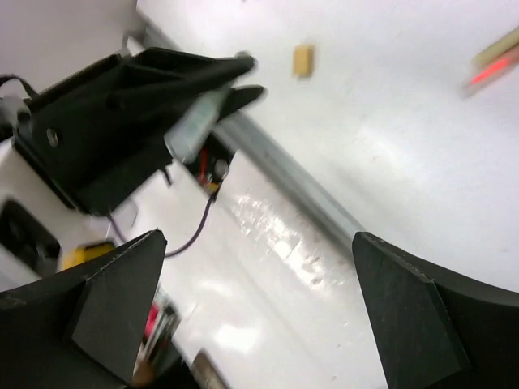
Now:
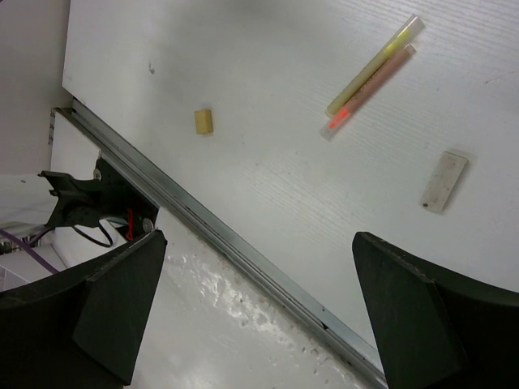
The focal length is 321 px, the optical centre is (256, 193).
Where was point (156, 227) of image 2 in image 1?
[230, 170]
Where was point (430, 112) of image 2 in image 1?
out of view
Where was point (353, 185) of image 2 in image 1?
[489, 155]
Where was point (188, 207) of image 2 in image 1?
[268, 154]
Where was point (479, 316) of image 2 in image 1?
on the gripper
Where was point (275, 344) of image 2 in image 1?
[348, 305]
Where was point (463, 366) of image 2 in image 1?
on the gripper
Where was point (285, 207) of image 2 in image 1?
[390, 168]
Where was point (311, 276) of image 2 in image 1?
[407, 247]
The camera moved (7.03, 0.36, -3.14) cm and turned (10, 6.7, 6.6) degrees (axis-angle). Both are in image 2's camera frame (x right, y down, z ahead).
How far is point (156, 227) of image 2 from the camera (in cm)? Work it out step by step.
Same point in image 1: (230, 170)
Lens distortion: small
Without the rotation = (230, 170) rotated by (-10, -6.7, -6.6) degrees = (192, 232)
Disparity in x = 192 - 156 = 36 px
Pixels from centre = 192 - 256 = -64 px
Depth = (focal length * move right - pixels from centre * move ahead) / disparity = (321 * 7.03 - (-64) * (-3.14)) / 36 = (2256.63 - 200.96) / 36 = 2055.67 / 36 = 57.1 cm
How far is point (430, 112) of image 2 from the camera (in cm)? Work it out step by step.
Same point in image 1: out of view, so can't triangulate
Depth by eye ~ 29.2 cm
